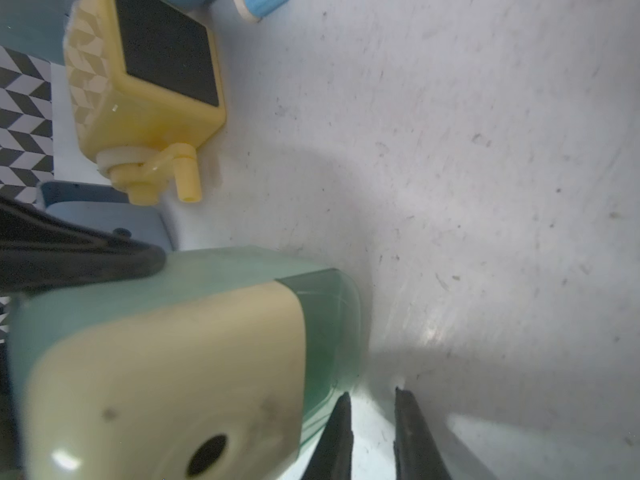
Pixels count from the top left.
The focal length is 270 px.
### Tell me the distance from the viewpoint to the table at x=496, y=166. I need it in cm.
7.0 centimeters

